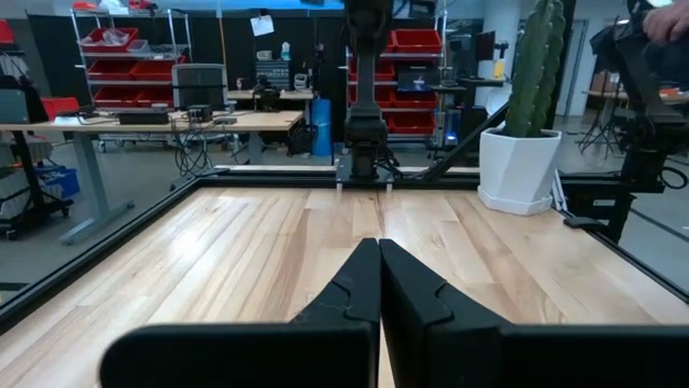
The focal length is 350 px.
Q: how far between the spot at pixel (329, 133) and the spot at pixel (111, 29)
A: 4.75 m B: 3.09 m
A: B
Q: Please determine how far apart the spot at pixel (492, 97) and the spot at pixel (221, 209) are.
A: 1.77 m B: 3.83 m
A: B
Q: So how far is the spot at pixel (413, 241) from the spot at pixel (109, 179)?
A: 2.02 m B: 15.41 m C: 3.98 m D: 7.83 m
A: C
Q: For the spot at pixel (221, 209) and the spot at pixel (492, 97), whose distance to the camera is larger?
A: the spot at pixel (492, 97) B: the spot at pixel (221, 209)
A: A
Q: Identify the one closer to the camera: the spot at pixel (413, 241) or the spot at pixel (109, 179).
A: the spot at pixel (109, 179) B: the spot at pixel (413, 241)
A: B
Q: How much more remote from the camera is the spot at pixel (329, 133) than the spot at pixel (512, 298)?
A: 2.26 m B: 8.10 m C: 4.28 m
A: C
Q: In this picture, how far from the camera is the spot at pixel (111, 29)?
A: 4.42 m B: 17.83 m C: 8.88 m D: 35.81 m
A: A
